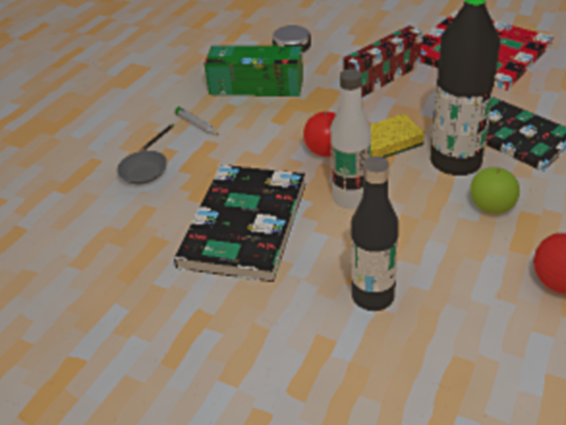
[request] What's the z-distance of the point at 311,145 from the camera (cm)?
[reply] ~111.2 cm
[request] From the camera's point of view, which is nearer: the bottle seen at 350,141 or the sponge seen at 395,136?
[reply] the bottle
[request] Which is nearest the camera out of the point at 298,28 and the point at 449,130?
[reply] the point at 449,130
